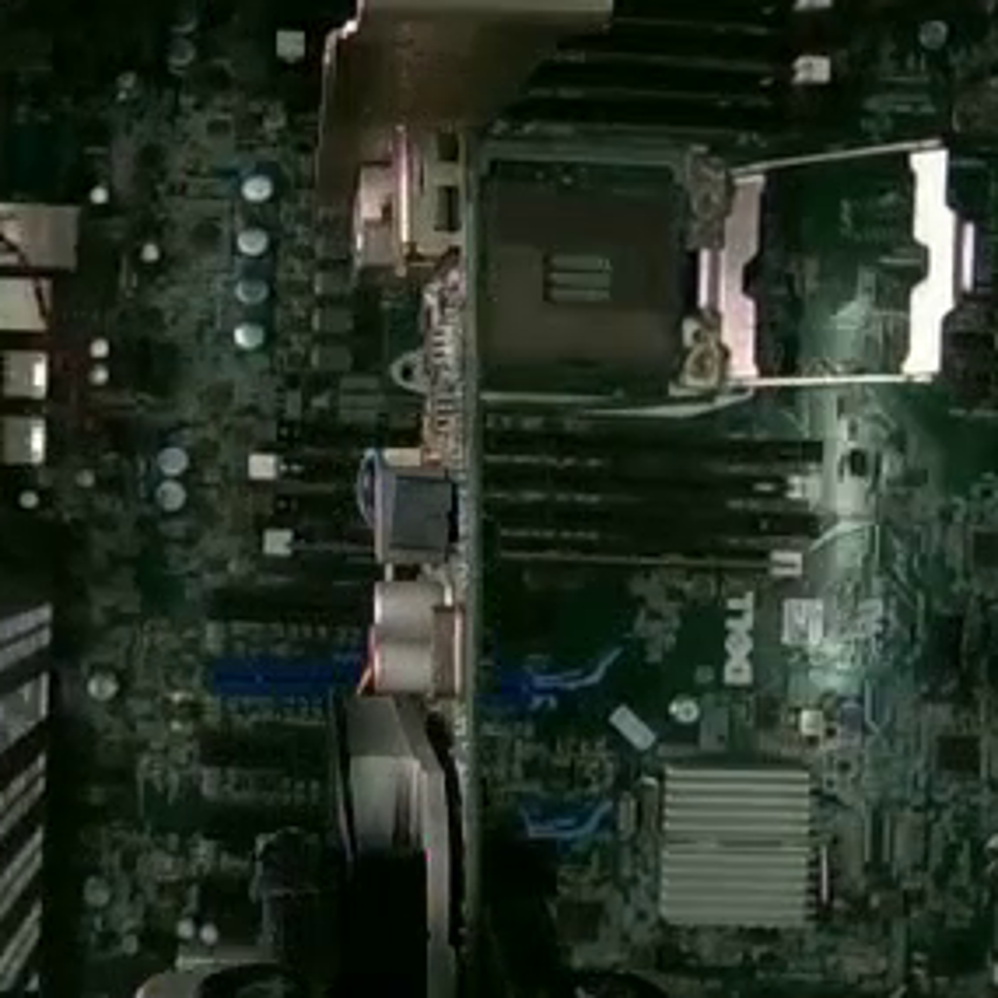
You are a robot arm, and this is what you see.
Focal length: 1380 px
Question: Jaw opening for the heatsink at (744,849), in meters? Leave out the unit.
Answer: 0.041

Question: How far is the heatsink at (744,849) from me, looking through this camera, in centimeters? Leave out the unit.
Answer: 38.4

